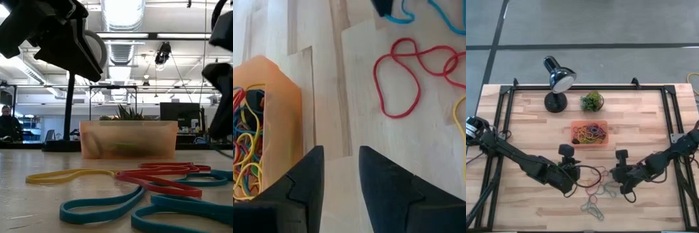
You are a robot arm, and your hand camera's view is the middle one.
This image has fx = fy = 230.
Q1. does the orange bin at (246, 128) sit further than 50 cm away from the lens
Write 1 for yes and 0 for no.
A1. 0

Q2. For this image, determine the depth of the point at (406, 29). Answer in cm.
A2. 24.5 cm.

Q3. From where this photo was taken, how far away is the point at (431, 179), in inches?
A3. 7.7 in.

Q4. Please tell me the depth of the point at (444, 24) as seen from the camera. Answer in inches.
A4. 9.0 in.

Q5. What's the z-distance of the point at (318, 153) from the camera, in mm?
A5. 95 mm.

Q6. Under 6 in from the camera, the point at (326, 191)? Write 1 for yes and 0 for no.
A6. 0

